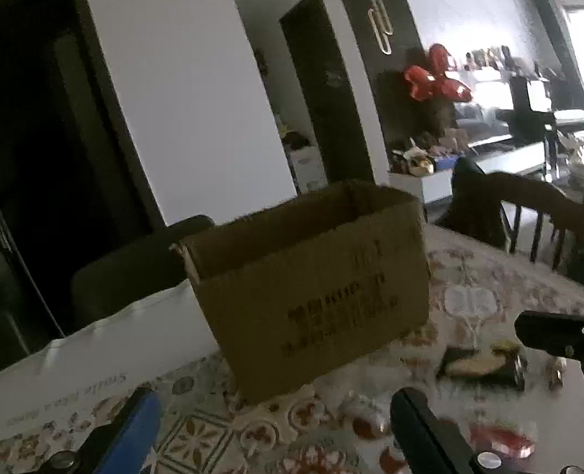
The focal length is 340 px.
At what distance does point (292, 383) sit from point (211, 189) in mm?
1187

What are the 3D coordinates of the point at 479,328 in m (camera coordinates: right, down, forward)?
(0.213, 0.093, 0.331)

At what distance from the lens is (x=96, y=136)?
1.279 metres

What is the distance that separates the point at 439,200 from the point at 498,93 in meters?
1.667

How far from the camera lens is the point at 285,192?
1540 mm

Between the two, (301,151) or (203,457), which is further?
(301,151)

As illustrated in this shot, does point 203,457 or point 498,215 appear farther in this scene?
point 498,215

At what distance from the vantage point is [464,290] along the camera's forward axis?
0.404 m

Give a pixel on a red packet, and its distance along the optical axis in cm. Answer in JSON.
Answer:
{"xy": [500, 437], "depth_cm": 19.0}

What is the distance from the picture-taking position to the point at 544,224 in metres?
1.957

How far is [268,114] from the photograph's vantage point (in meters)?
1.425

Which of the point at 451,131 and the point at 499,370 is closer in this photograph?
the point at 499,370

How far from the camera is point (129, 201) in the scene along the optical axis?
55.42 inches

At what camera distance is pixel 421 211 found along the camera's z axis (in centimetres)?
31.8

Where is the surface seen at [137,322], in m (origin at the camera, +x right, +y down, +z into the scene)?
(-0.287, 0.150, 0.569)

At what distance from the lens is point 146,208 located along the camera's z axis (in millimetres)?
1303

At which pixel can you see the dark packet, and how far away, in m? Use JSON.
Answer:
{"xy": [484, 365], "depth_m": 0.266}

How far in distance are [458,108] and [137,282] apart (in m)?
2.912

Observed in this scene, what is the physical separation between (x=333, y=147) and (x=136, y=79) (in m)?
2.406
